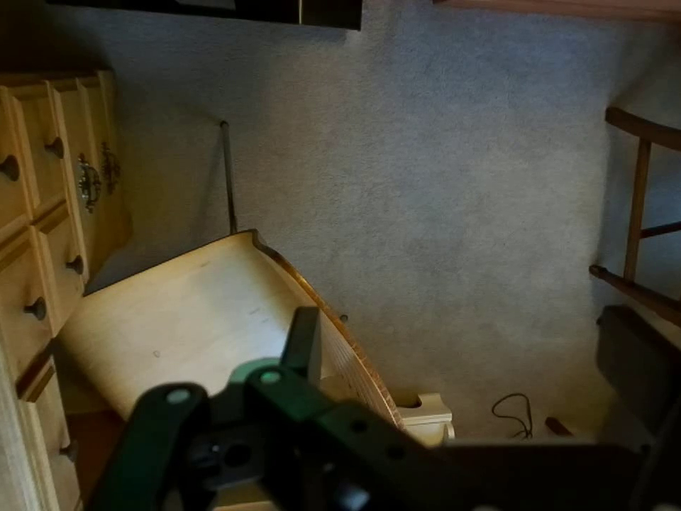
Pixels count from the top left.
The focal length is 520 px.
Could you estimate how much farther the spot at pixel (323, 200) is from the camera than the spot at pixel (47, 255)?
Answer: ~1.9 feet.
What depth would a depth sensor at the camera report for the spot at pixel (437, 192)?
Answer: ~4.6 feet.
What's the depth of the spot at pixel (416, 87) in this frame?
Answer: ~4.2 feet.
